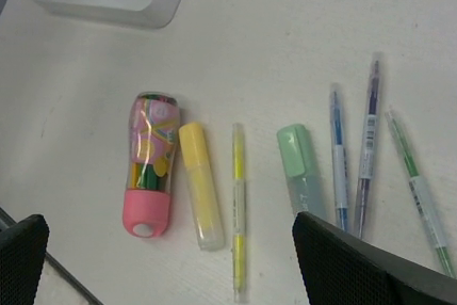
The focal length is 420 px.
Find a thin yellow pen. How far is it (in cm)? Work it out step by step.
Pixel: (239, 209)
Endpoints: (239, 124), (239, 301)
Size in pixels = 301 - 124 = 177 px
Actual size ≈ 15.1 cm
Depth = focal length · actual size / size in pixels = 420 · 15.1 / 177 = 35.8 cm
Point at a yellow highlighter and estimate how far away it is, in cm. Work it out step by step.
Pixel: (201, 182)
Endpoints: (189, 123), (213, 250)
Size in pixels = √((213 - 189)² + (250 - 123)²) = 129 px
Actual size ≈ 11.6 cm
Depth = focal length · actual size / size in pixels = 420 · 11.6 / 129 = 37.8 cm
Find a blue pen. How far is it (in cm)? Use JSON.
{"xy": [339, 161], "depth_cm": 31.0}
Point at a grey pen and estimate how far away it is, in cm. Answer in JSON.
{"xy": [366, 150], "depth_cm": 30.0}
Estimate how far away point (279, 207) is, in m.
0.34
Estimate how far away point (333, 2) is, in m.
0.35
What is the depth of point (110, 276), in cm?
42.2
